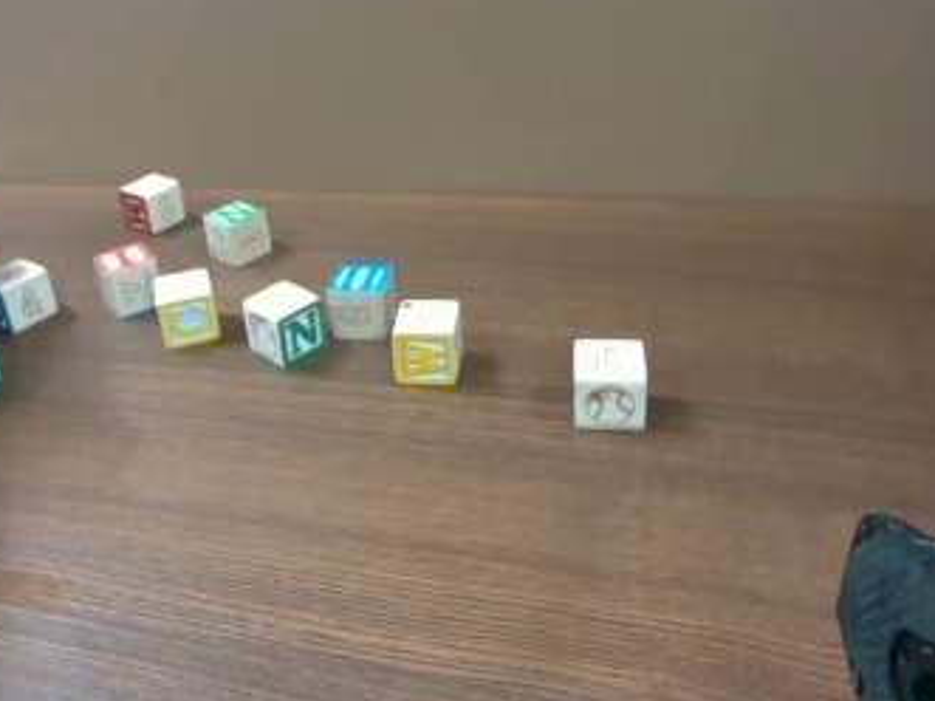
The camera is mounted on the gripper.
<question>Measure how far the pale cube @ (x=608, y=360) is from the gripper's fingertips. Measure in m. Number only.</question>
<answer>0.317</answer>
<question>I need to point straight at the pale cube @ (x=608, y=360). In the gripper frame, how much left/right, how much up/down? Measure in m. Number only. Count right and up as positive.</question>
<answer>0.088, -0.149</answer>
